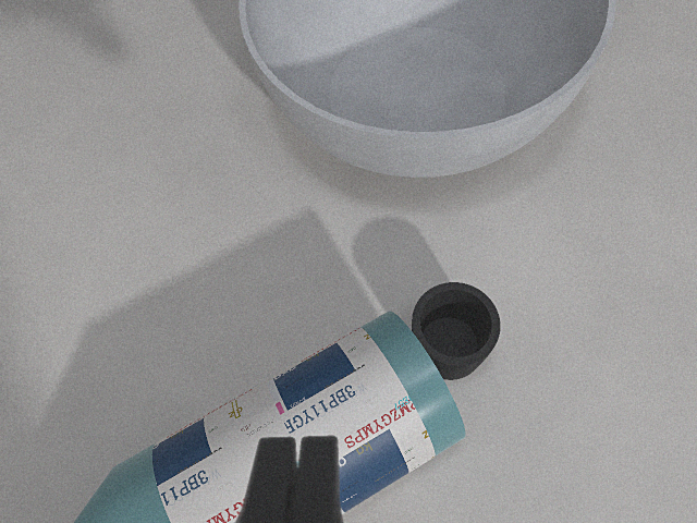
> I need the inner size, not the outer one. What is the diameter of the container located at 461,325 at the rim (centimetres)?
3.2
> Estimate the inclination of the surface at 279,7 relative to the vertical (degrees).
19
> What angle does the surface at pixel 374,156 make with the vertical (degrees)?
9
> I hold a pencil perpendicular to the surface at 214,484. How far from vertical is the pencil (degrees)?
2
